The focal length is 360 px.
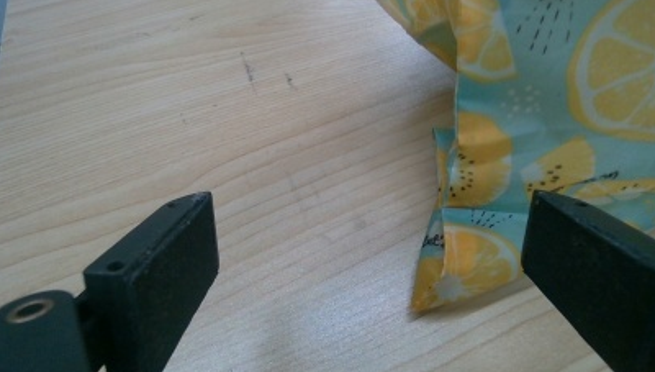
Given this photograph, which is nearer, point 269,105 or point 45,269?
point 45,269

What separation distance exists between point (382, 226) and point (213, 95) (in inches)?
4.92

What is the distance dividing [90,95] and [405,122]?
0.186 metres

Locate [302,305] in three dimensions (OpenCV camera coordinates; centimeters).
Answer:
(-1.0, 4.7, 13.8)

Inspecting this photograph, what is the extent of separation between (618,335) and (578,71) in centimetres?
9.0

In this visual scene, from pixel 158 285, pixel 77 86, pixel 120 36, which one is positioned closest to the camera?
pixel 158 285

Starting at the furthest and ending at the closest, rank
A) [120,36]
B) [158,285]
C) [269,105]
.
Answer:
1. [120,36]
2. [269,105]
3. [158,285]

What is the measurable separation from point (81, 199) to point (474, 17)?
0.187 metres

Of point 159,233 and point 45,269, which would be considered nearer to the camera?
point 159,233

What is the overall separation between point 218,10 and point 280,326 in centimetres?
22.3

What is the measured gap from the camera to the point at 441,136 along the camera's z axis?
173 mm

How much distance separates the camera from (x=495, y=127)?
0.420ft

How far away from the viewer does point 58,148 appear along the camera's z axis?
0.192 metres

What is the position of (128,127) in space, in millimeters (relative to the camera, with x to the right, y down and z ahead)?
(-110, -33, 197)

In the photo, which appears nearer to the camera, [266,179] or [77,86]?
[266,179]

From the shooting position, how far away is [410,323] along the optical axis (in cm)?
13.2

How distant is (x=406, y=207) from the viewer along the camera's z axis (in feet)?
0.520

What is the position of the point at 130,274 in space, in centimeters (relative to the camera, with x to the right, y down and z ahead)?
(-3.4, 1.5, 6.1)

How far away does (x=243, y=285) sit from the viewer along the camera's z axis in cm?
14.4

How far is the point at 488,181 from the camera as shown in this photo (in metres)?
0.135

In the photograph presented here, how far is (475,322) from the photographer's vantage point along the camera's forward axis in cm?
13.1

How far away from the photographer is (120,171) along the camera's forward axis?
18.0 cm

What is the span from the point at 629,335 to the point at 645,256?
1.5 centimetres
